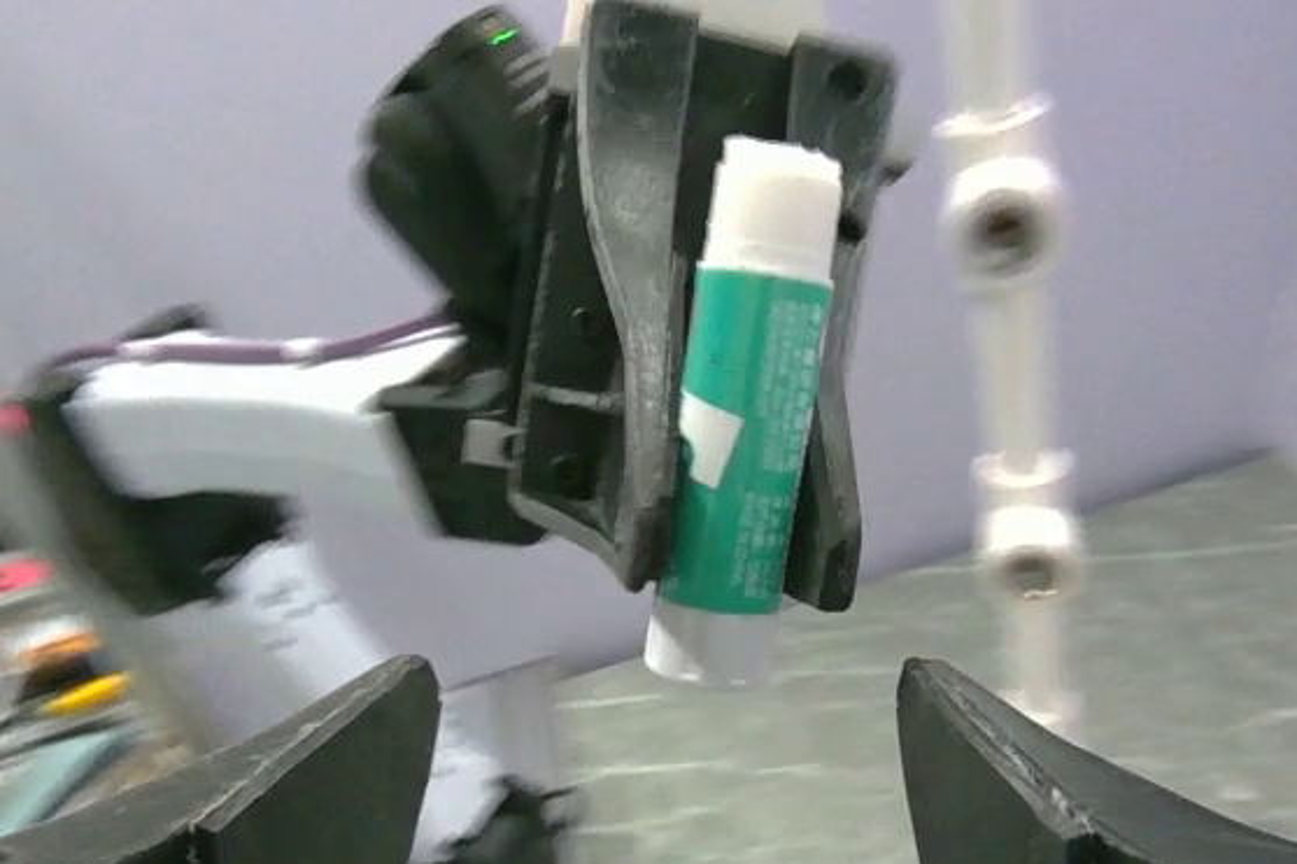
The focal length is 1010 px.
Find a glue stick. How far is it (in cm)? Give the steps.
Location: (774, 196)
Endpoints: (707, 685), (784, 146)
Size in the image = √((784 - 707)² + (685 - 146)²) = 544 px
True size ≈ 7.6 cm
Distance from the camera = focal length × true size / size in the image = 1010 × 7.6 / 544 = 14.1 cm
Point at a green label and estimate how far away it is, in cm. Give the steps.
Location: (760, 313)
Endpoints: (714, 611), (766, 275)
Size in the image = √((766 - 714)² + (611 - 275)²) = 340 px
True size ≈ 4.7 cm
Distance from the camera = focal length × true size / size in the image = 1010 × 4.7 / 340 = 14.0 cm
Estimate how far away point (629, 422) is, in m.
0.151
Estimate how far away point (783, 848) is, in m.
0.706
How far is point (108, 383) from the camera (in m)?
0.417
